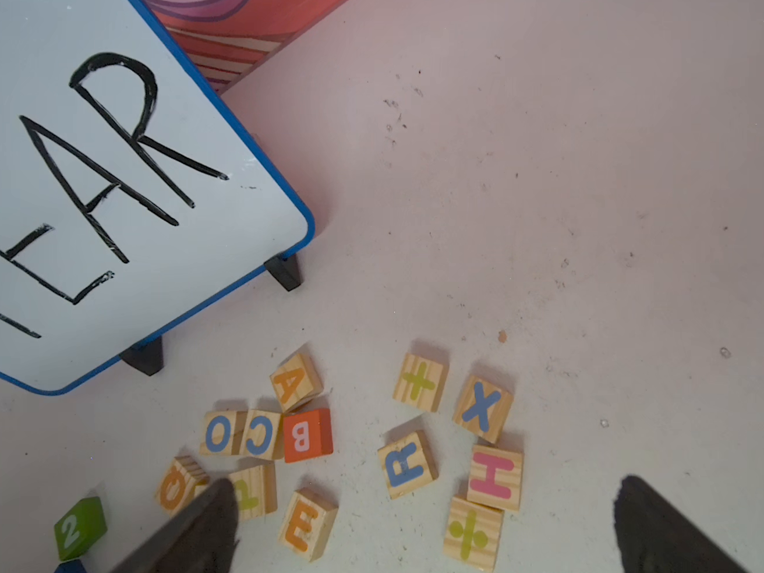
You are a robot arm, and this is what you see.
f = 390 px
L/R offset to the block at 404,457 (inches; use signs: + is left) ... +0.8
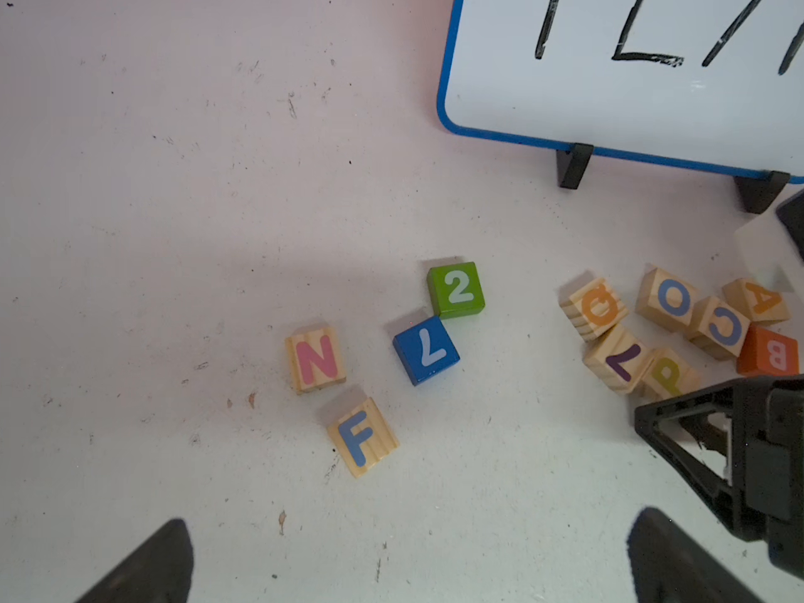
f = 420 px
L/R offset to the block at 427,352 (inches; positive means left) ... -0.8
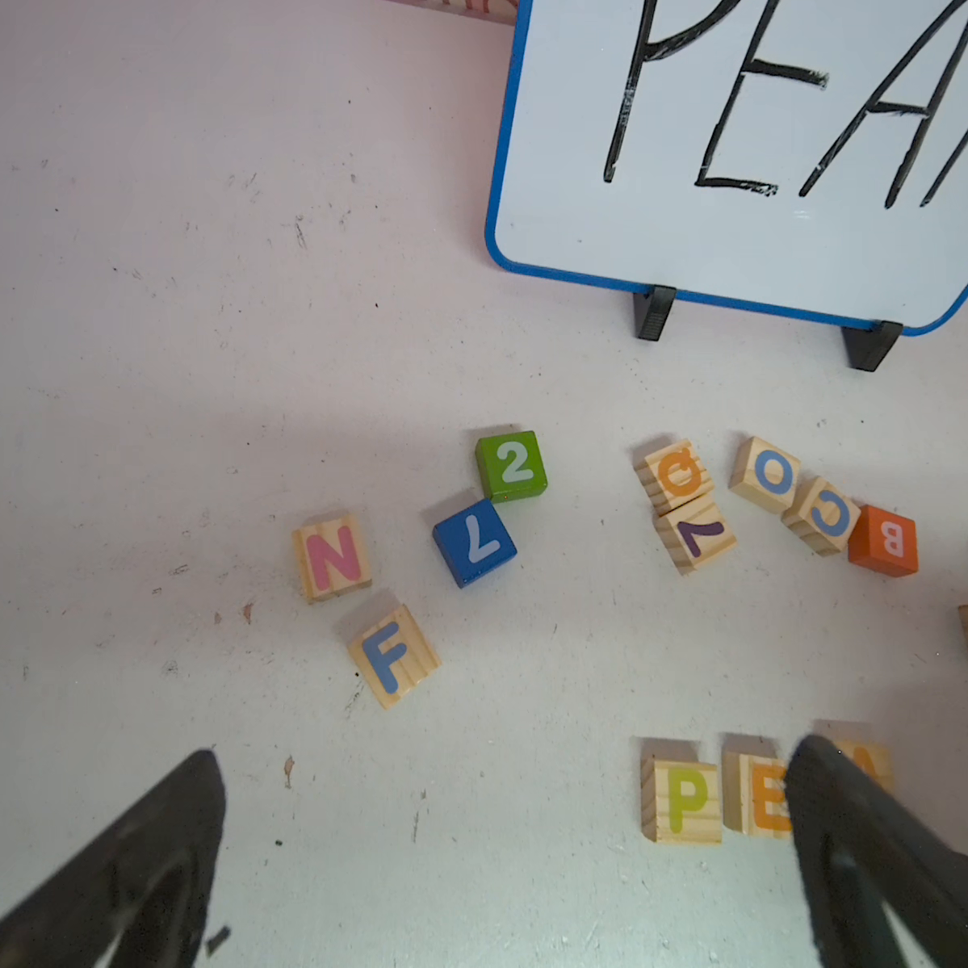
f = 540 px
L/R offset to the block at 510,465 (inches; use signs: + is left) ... -0.5
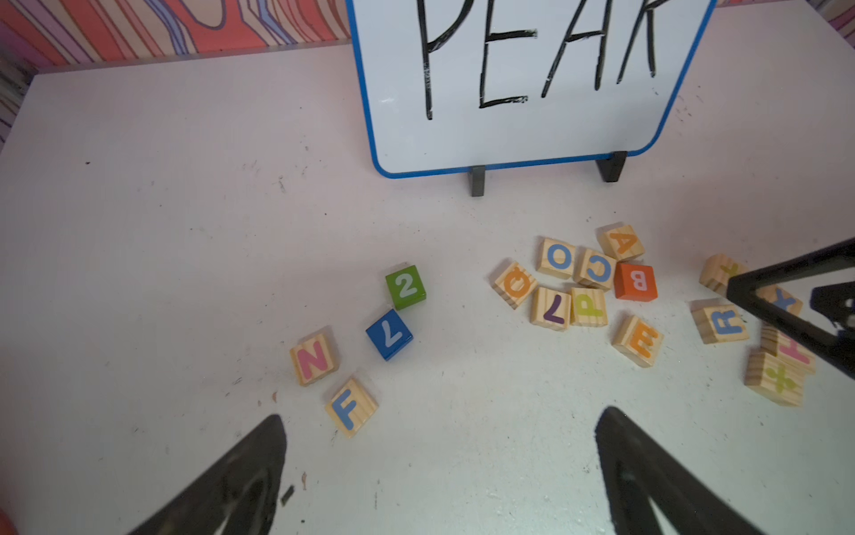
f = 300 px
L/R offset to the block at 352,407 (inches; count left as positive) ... +2.3
